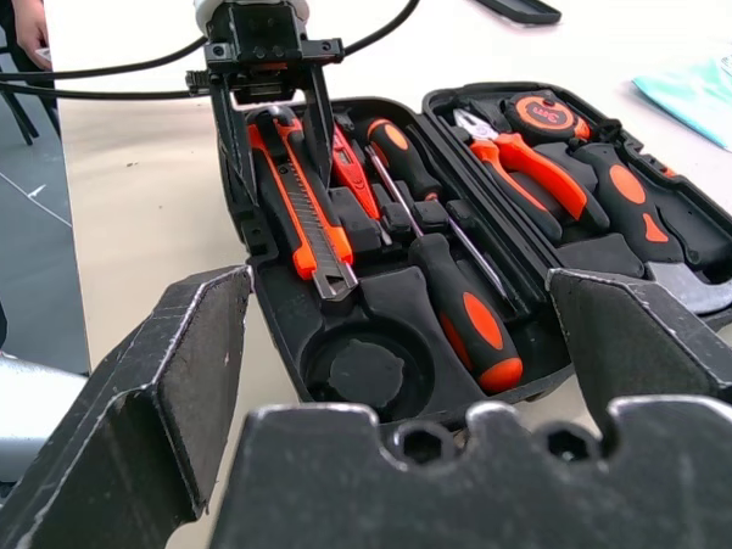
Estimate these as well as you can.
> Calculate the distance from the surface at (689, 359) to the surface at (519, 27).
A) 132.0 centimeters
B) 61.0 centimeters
B
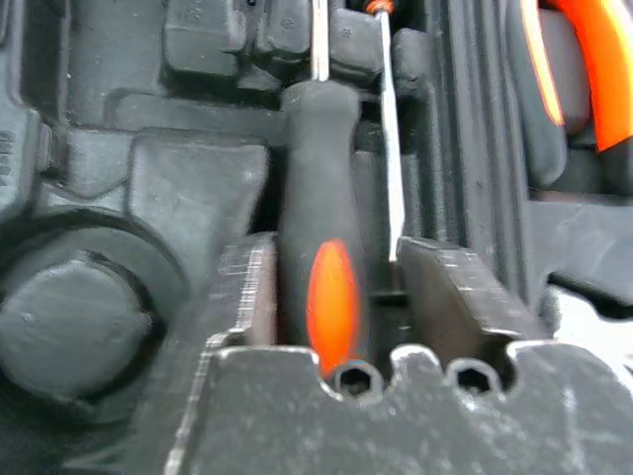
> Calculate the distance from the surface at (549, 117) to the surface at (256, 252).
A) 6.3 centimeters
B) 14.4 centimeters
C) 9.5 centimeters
C
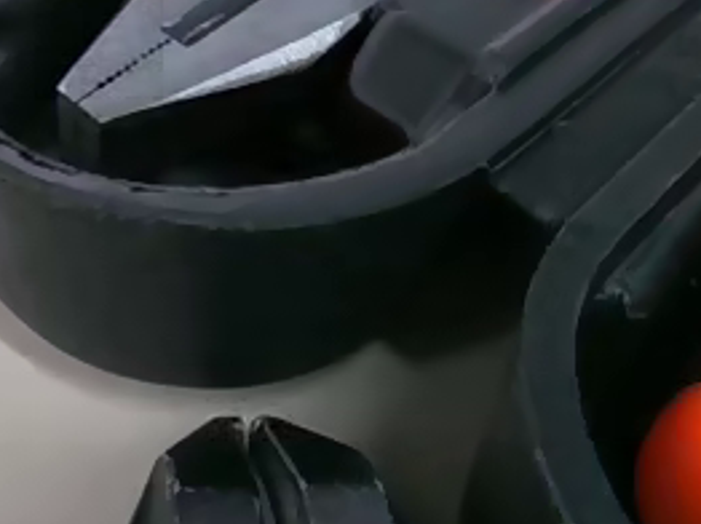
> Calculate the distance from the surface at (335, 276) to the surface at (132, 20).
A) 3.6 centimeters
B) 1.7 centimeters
A
